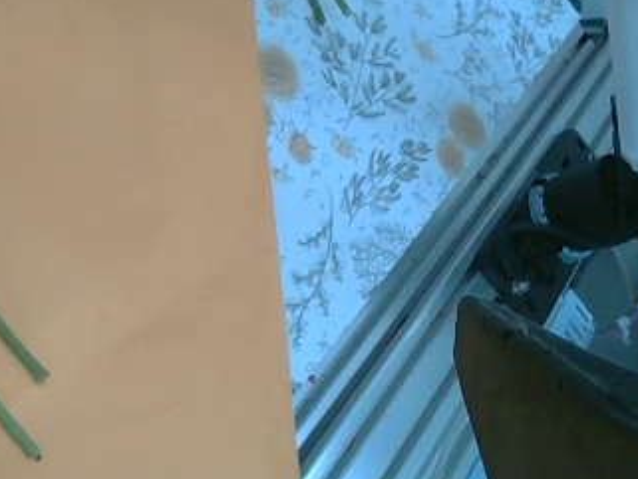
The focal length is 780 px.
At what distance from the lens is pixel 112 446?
37.1 centimetres

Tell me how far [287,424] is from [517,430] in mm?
325

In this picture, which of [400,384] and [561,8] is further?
[561,8]

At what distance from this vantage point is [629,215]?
1.839 feet

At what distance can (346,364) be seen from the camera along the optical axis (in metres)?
0.480

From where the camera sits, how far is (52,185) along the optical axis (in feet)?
1.278

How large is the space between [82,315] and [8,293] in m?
0.039

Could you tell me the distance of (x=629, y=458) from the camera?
9.2 cm

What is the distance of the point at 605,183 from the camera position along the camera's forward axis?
0.571 m

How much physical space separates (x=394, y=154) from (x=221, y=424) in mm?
242

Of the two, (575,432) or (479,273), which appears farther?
(479,273)

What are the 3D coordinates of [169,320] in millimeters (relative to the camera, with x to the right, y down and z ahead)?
(-80, 43, 410)

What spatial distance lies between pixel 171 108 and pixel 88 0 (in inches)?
3.14

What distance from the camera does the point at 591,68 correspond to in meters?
0.773

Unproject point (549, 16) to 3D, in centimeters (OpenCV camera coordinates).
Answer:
(21.3, -20.9, 75.7)

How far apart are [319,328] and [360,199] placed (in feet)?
0.330

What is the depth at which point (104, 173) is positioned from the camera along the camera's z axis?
41.0cm

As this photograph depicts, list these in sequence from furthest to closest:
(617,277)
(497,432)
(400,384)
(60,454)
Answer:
(617,277), (400,384), (60,454), (497,432)

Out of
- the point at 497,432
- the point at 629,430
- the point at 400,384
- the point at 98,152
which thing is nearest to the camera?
the point at 629,430

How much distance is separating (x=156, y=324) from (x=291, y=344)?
0.288 feet

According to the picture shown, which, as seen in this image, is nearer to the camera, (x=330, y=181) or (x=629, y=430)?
(x=629, y=430)

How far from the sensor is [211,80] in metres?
0.477

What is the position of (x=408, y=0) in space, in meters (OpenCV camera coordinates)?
(0.070, -0.190, 0.630)
